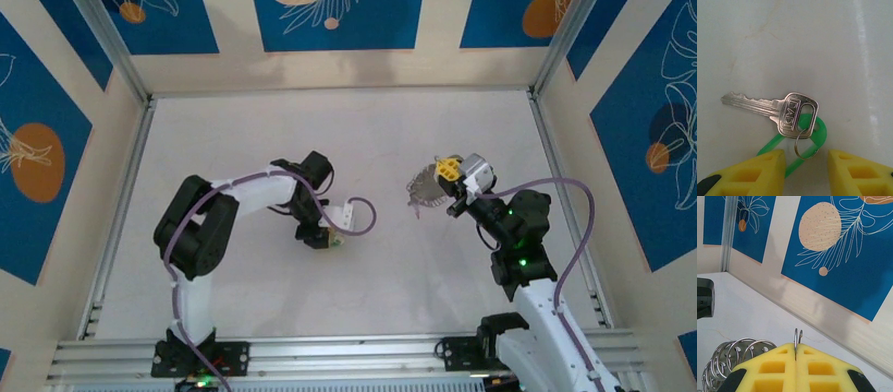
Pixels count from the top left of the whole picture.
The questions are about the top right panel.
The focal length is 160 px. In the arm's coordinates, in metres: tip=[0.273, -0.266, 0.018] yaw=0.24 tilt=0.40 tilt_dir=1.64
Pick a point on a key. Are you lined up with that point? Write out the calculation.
Key: pixel (754, 106)
Going straight down, the gripper lands at: (806, 156)
Gap right in the image ≈ -0.029 m
Gap up in the image ≈ 0.031 m
Image right, in the arm's axes = (cos(yaw), sin(yaw)) = (cos(0.24), sin(0.24)) = (0.971, 0.238)
Image up, in the arm's axes = (-sin(yaw), cos(yaw)) = (-0.238, 0.971)
Move = gap right * image right + gap up * image up = -0.029 * (0.971, 0.238) + 0.031 * (-0.238, 0.971) = (-0.036, 0.023) m
Target = tip + move = (0.273, -0.266) + (-0.036, 0.023) = (0.237, -0.243) m
Distance to move = sqrt((-0.036)^2 + 0.023^2) = 0.043 m
Lined up (within 0.02 m)? 0.043 >= 0.02, so no
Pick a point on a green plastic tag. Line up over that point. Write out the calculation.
Green plastic tag: pixel (822, 130)
Going straight down, the gripper lands at: (806, 156)
Gap right in the image ≈ 0.010 m
Gap up in the image ≈ 0.016 m
Image right, in the arm's axes = (cos(yaw), sin(yaw)) = (cos(0.24), sin(0.24)) = (0.971, 0.238)
Image up, in the arm's axes = (-sin(yaw), cos(yaw)) = (-0.238, 0.971)
Move = gap right * image right + gap up * image up = 0.010 * (0.971, 0.238) + 0.016 * (-0.238, 0.971) = (0.006, 0.018) m
Target = tip + move = (0.273, -0.266) + (0.006, 0.018) = (0.279, -0.248) m
Distance to move = sqrt(0.006^2 + 0.018^2) = 0.019 m
Lined up before moving (within 0.02 m)? 0.019 < 0.02, so yes
